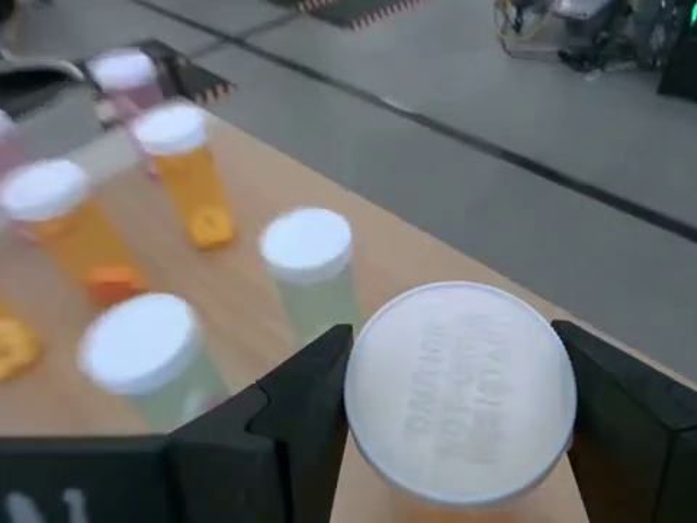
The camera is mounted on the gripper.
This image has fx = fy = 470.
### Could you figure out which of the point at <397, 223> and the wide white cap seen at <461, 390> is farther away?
The point at <397, 223>, it's more distant.

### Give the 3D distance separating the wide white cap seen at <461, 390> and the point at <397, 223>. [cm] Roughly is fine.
~15 centimetres

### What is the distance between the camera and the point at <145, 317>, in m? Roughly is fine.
It's roughly 0.13 metres from the lens.

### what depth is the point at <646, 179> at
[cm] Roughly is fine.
Roughly 171 centimetres.

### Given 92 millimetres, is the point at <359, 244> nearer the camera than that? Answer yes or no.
no

